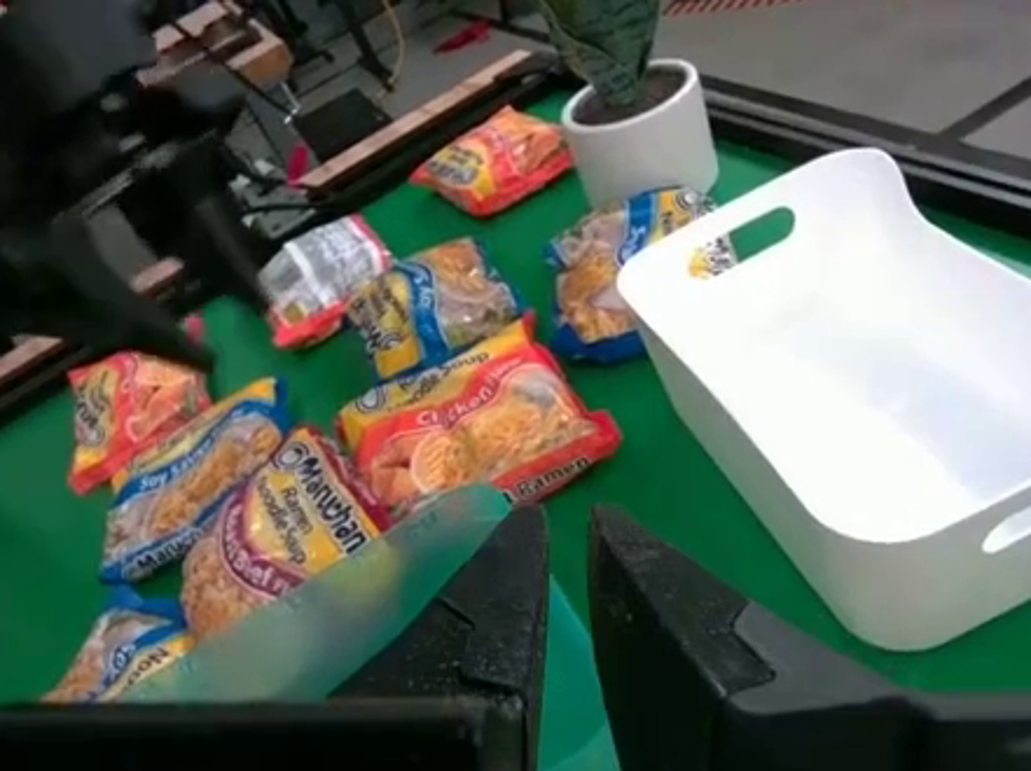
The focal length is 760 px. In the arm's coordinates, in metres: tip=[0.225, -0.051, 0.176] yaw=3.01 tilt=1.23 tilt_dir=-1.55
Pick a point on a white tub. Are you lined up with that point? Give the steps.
White tub: at (936, 400)
Going straight down, the gripper lands: below the picture
Offset right in the picture ≈ 0.114 m
Offset up in the picture ≈ 0.174 m
Picture right, in the arm's axes = (cos(yaw), sin(yaw)) = (cos(3.01), sin(3.01)) = (-0.991, 0.131)
Picture up, in the arm's axes = (-sin(yaw), cos(yaw)) = (-0.131, -0.991)
Move = offset right · picture right + offset up · picture up = 0.114 · (-0.991, 0.131) + 0.174 · (-0.131, -0.991) = (-0.136, -0.157) m
Target = tip + move = (0.225, -0.051) + (-0.136, -0.157) = (0.089, -0.208) m
Distance to move = √((-0.136)² + (-0.157)²) = 0.208 m
Lined up (within 0.02 m)? 0.208 ≥ 0.02, so no
